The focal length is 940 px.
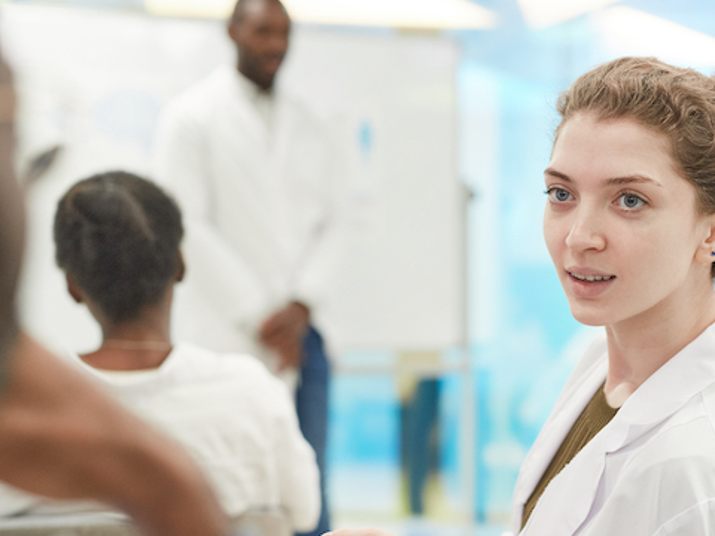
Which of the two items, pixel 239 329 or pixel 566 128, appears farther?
pixel 239 329

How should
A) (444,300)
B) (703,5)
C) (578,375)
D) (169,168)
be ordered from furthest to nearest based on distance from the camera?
1. (703,5)
2. (444,300)
3. (169,168)
4. (578,375)

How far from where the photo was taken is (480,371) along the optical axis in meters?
4.68

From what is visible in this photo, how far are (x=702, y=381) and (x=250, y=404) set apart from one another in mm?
792

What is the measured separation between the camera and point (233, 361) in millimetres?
1630

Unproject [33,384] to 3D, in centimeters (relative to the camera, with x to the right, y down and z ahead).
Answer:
(-12, 4, 36)

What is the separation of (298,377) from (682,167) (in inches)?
66.8

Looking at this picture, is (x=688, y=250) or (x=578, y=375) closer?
(x=688, y=250)

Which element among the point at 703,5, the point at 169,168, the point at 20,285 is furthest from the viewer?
the point at 703,5

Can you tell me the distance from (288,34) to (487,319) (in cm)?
233

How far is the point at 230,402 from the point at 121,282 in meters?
0.26

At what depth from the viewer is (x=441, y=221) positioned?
3.83 meters

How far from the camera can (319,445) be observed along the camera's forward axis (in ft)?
8.66

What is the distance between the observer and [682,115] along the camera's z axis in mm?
1104

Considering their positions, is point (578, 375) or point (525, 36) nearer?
point (578, 375)

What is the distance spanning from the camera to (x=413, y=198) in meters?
3.84

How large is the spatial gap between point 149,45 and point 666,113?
2.83m

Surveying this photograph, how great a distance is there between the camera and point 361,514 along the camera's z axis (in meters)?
4.35

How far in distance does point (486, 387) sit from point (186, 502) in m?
4.41

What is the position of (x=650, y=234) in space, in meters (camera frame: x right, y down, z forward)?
(0.35, -0.04, 1.12)

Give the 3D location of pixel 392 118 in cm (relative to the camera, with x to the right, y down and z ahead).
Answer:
(14, -60, 383)

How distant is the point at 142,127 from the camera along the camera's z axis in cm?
358

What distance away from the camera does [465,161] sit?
183 inches
